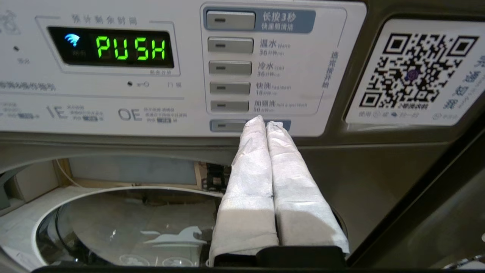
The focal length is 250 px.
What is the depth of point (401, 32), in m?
0.166
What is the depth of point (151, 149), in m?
0.222
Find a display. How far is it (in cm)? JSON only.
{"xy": [89, 46], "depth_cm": 15.9}
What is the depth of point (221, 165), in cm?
24.1
